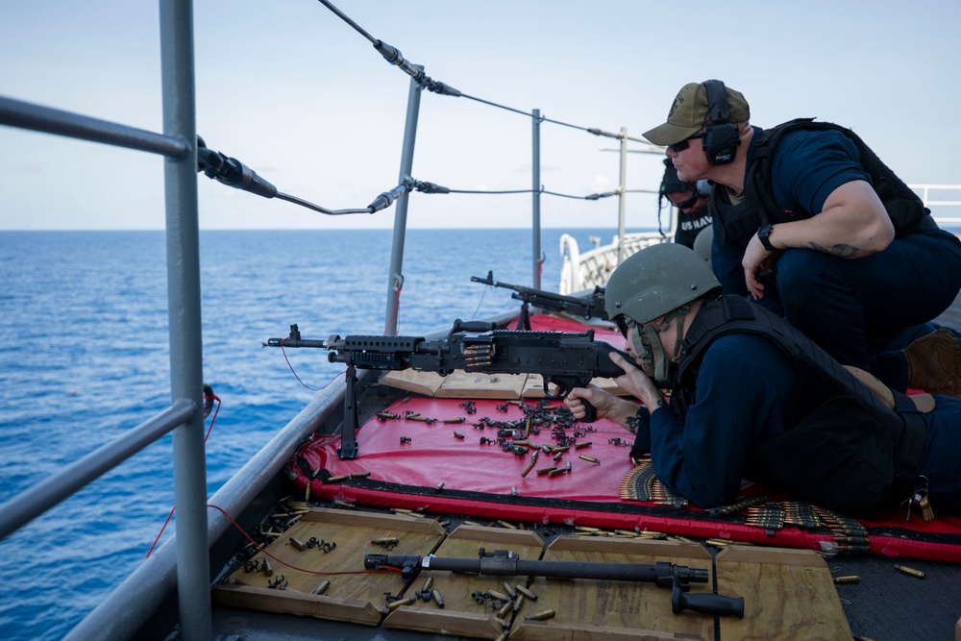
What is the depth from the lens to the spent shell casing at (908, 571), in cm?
273.4
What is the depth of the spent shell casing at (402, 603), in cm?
242.4
